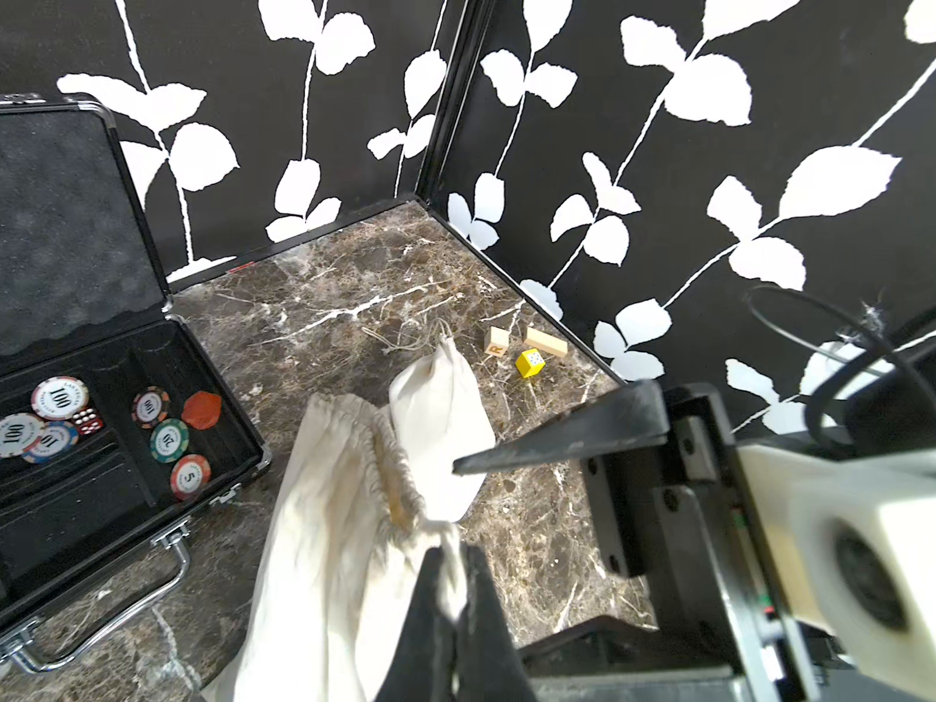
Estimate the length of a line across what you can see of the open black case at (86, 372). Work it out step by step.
True size ≈ 36.0 cm
Opposite edges: (86, 102), (86, 589)
Size in the image = 589 - 102 = 487 px
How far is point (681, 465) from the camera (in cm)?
15.5
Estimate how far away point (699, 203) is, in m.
0.565
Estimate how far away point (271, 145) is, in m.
0.521
